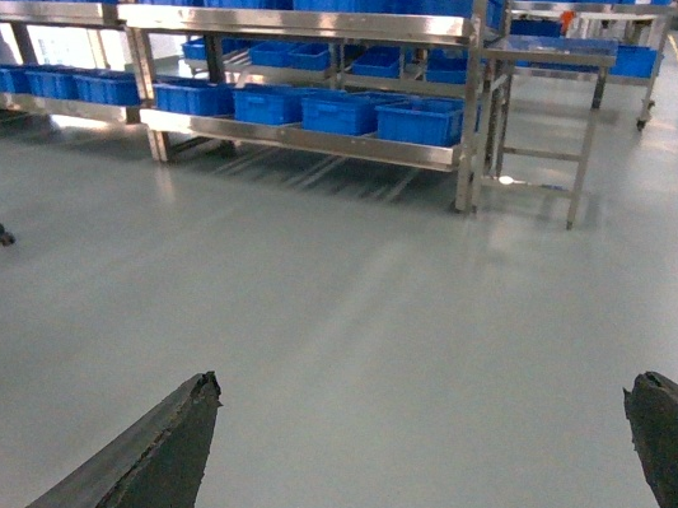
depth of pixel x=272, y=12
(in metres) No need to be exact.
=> About 2.39 metres.
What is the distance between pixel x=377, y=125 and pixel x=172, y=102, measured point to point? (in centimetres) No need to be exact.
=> It's about 117 centimetres.
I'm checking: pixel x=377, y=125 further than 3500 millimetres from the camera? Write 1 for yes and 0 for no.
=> 0
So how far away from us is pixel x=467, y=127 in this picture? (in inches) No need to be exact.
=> Maybe 93 inches.
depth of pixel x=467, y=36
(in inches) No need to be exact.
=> Pixel x=467, y=36 sits about 84 inches away.
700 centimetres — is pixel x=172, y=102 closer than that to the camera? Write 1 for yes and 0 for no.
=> 1
